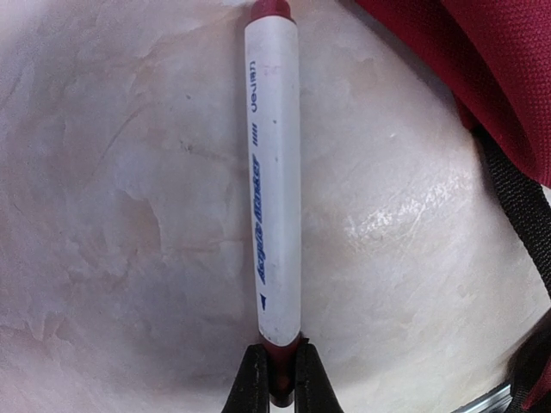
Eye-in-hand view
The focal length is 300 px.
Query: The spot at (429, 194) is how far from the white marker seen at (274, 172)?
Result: 4.9 centimeters
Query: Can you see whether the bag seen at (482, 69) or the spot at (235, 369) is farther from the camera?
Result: the spot at (235, 369)
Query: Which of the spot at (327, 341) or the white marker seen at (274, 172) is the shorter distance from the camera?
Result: the white marker seen at (274, 172)
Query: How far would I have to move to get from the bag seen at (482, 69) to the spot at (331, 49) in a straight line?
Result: 3.9 centimeters
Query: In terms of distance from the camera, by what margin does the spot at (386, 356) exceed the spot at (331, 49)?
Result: 2.4 centimeters
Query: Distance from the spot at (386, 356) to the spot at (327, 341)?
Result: 2.5 centimeters
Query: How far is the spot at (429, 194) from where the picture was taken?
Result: 8.3 centimeters
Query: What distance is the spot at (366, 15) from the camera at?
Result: 7.0 centimeters
